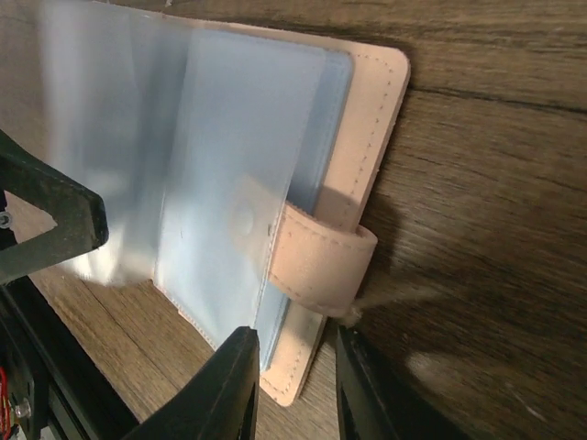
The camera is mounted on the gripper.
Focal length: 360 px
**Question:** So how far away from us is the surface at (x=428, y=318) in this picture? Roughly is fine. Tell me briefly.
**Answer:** The surface at (x=428, y=318) is at a depth of 8 cm.

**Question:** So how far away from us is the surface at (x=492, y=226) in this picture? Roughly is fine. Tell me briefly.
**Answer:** The surface at (x=492, y=226) is at a depth of 7 cm.

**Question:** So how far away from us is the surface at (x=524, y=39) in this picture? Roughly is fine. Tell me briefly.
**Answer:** The surface at (x=524, y=39) is at a depth of 7 cm.

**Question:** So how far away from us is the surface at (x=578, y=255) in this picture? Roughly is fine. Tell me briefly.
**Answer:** The surface at (x=578, y=255) is at a depth of 7 cm.

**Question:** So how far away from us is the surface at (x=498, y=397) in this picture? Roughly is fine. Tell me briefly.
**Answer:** The surface at (x=498, y=397) is at a depth of 8 cm.

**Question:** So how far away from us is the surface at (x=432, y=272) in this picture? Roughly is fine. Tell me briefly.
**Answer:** The surface at (x=432, y=272) is at a depth of 8 cm.

